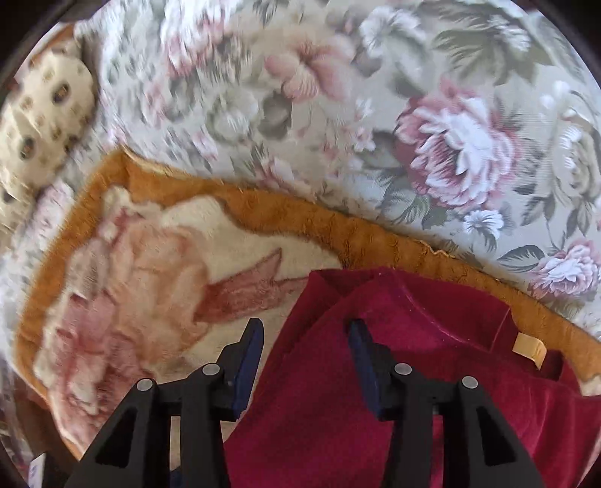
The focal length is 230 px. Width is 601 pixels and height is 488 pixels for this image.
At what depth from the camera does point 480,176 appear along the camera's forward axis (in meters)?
0.11

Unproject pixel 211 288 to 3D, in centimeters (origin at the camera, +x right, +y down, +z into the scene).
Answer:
(-7.4, 1.9, 17.9)

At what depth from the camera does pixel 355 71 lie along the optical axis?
10.3 cm

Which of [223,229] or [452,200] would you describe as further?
[223,229]

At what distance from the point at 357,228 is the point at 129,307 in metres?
0.23

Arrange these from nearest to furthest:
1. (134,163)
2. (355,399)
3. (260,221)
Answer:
(355,399), (260,221), (134,163)

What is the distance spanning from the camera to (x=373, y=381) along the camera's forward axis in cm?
7.4

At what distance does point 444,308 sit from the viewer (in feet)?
0.42

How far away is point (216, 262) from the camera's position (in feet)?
0.62

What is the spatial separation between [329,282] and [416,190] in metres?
0.09

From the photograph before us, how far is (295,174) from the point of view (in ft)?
0.61

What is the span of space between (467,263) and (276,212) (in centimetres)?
17.2

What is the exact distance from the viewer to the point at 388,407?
0.06 m

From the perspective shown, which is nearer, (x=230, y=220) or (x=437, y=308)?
(x=437, y=308)

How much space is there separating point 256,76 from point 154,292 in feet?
0.67

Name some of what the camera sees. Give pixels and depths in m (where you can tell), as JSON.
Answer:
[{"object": "floral bedspread", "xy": [413, 131], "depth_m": 0.113}, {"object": "blanket", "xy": [150, 270], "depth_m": 0.195}, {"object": "cream dotted pillow", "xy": [41, 124]}, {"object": "tan label", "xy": [530, 349]}]

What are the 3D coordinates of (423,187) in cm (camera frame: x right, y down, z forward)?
(8.3, -5.4, 13.7)

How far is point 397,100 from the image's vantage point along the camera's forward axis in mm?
104
